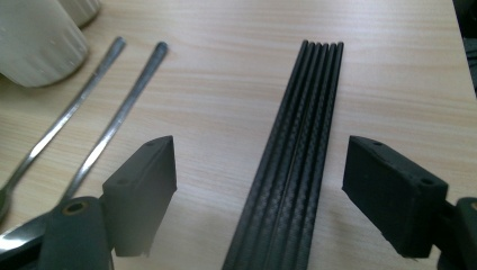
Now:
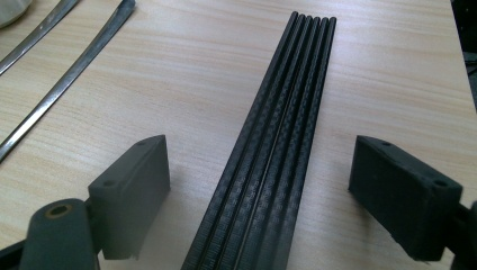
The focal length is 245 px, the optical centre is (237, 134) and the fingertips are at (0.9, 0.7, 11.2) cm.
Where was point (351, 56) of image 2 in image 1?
[359, 77]
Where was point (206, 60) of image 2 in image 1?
[230, 91]
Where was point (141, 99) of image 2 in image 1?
[178, 130]
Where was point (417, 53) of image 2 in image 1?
[423, 69]
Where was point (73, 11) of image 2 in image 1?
[118, 58]
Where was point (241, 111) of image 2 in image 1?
[262, 135]
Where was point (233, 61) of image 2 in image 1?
[253, 90]
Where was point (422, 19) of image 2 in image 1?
[428, 35]
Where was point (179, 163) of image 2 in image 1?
[214, 183]
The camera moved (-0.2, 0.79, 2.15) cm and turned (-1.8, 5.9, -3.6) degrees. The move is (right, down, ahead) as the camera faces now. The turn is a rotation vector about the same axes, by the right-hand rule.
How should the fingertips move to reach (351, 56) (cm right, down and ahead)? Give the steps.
Same point in image 1: (359, 77)
Lens distortion: small
Corrected for the turn = (359, 77) rotated by (1.8, -5.9, 3.6) degrees = (333, 78)
Disparity in y = 78 - 56 = 22 px
Pixels from centre = 78 - 134 = -56 px
Depth = (focal length × move down - pixels from centre × move ahead) / disparity = (245 × 0.79 - (-56) × 2.15) / 22 = (193.55 - (-120.4)) / 22 = 313.95 / 22 = 14.3 cm
Right of the camera = (x - centre x) × depth / focal length = (351 - 237) × 14.3 / 245 = 6.7 cm
Down from the camera = (y - centre y) × depth / focal length = (56 - 134) × 14.3 / 245 = -4.6 cm
From the fingertips = (right, down, depth) - fingertips = (6.7, -4.6, 14.3) - (0.9, 0.7, 11.2) = (5.8, -5.3, 3.1) cm
Would the fingertips close on that exact spot? no
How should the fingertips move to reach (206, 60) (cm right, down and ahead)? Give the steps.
Same point in image 1: (230, 91)
Lens distortion: small
Corrected for the turn = (230, 91) rotated by (1.8, -5.9, 3.6) degrees = (207, 81)
Disparity in y = 81 - 60 = 21 px
Pixels from centre = 81 - 134 = -53 px
Depth = (focal length × move down - pixels from centre × move ahead) / disparity = (245 × 0.79 - (-53) × 2.15) / 21 = (193.55 - (-113.95)) / 21 = 307.5 / 21 = 14.6 cm
Right of the camera = (x - centre x) × depth / focal length = (206 - 237) × 14.6 / 245 = -1.8 cm
Down from the camera = (y - centre y) × depth / focal length = (60 - 134) × 14.6 / 245 = -4.4 cm
From the fingertips = (right, down, depth) - fingertips = (-1.8, -4.4, 14.6) - (0.9, 0.7, 11.2) = (-2.7, -5.1, 3.4) cm
Would the fingertips close on that exact spot? no
